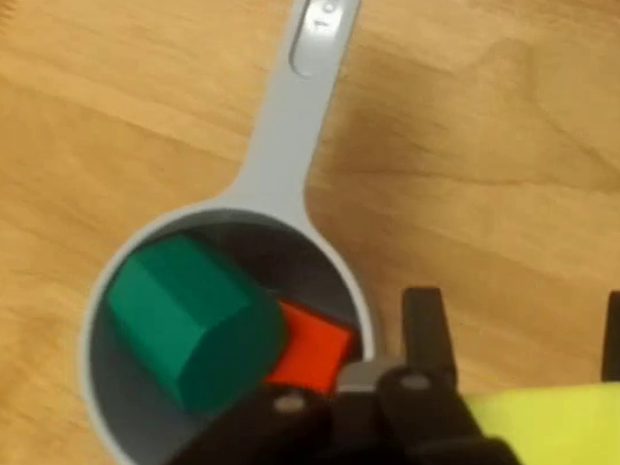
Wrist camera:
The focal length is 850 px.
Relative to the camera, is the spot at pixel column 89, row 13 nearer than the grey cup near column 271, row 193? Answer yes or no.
no
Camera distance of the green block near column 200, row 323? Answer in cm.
23 cm
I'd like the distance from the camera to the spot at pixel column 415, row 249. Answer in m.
0.29 m
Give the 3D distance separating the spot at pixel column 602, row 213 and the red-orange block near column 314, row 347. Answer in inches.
4 in
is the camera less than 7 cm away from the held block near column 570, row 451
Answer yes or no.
no
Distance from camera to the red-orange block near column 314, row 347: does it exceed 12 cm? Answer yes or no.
yes
